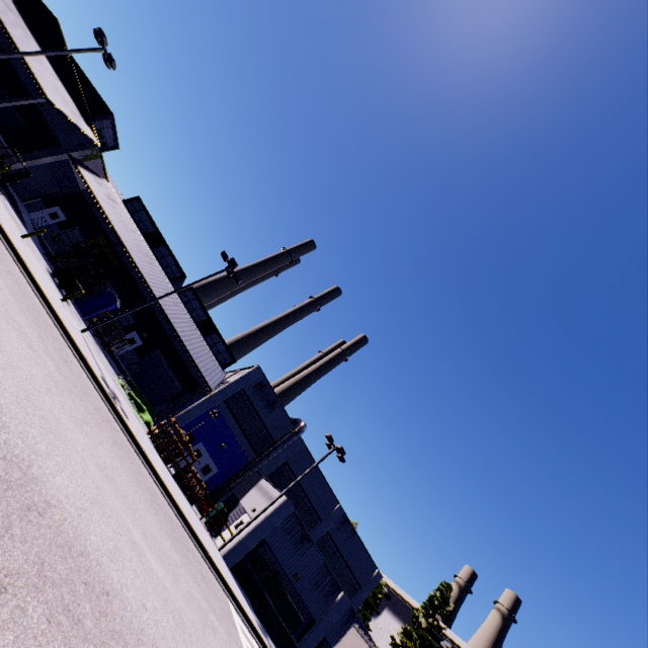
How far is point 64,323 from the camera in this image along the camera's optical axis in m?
14.7

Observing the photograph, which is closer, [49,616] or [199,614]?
[49,616]

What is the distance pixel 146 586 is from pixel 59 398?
17.4ft

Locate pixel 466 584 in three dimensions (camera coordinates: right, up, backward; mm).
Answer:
(23901, -43805, -54438)

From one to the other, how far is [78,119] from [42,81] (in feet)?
12.1

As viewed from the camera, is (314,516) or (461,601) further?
(461,601)

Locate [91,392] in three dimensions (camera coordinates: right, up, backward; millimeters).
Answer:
(-9559, -2811, -13328)

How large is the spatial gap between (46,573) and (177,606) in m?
5.50

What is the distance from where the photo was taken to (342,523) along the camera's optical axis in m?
32.0

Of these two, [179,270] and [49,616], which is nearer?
[49,616]

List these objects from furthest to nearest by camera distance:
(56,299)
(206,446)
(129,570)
1. (206,446)
2. (56,299)
3. (129,570)

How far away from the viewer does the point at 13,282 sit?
38.1 ft

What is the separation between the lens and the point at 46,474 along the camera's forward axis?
5.67 meters

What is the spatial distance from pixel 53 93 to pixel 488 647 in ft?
257

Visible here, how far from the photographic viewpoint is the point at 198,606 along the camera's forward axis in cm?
987

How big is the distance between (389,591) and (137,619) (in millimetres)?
62229

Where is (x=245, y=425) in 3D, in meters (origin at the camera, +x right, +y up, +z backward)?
(-7.18, -9.31, -29.64)

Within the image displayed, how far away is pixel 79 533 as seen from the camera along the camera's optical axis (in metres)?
5.58

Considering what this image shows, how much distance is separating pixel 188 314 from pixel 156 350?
5.89 m

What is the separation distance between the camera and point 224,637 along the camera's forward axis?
10594 millimetres

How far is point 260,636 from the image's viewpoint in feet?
52.6

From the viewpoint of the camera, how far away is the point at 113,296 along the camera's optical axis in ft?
92.3

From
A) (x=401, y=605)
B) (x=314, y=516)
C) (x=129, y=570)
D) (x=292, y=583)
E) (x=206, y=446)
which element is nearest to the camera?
(x=129, y=570)
